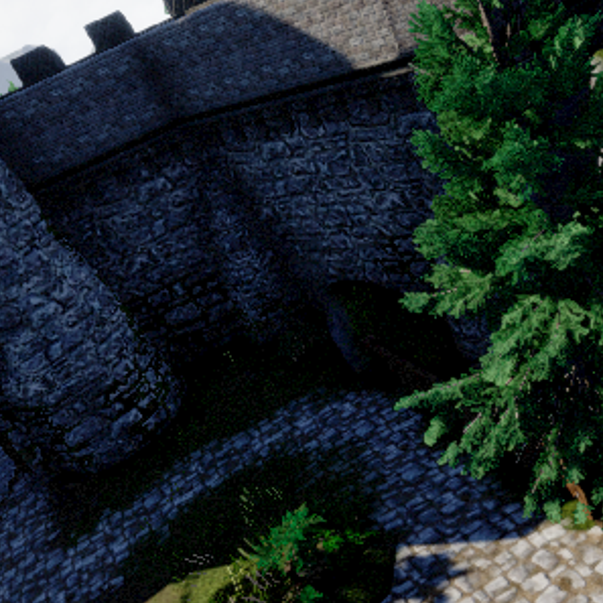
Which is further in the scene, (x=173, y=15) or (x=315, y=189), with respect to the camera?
(x=173, y=15)

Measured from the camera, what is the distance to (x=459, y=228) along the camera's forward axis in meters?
9.69

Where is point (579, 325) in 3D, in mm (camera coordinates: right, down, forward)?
(3857, 293, 8850)

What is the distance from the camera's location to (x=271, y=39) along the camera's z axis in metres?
15.9

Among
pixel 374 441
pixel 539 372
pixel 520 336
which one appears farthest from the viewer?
pixel 374 441

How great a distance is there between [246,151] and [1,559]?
13439 mm

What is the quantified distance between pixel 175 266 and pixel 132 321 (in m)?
2.53

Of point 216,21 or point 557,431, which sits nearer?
point 557,431

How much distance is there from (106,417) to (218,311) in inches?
209

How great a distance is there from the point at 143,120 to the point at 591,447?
49.7 feet

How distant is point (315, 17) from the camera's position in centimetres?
1477

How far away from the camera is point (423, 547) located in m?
11.5

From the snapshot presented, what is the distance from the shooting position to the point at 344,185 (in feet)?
60.3

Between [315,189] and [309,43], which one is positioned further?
[315,189]

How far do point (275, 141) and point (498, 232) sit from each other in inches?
421

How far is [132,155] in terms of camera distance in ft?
67.6

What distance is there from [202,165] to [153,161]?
1.53 m

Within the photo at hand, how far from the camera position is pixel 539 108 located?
33.4 ft

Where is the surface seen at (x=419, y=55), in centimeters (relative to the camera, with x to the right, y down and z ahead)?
(173, -362, 911)

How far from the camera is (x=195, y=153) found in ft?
68.3

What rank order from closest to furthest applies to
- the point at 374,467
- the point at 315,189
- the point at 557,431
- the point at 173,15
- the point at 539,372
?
the point at 539,372, the point at 557,431, the point at 374,467, the point at 315,189, the point at 173,15

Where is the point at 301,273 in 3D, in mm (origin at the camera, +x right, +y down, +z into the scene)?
(58, -1080, 22016)

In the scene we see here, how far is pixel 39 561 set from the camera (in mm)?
18159
